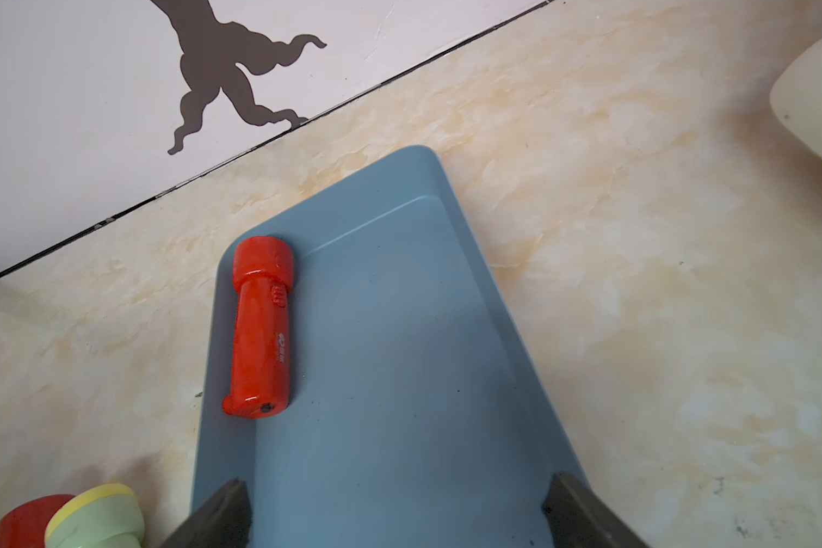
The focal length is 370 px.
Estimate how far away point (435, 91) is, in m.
0.363
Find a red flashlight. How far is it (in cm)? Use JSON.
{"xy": [257, 398], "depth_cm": 22.7}
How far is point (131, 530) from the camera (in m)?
0.225
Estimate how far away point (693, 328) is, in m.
0.178
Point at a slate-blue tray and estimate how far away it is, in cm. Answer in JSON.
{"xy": [409, 455], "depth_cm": 20.0}
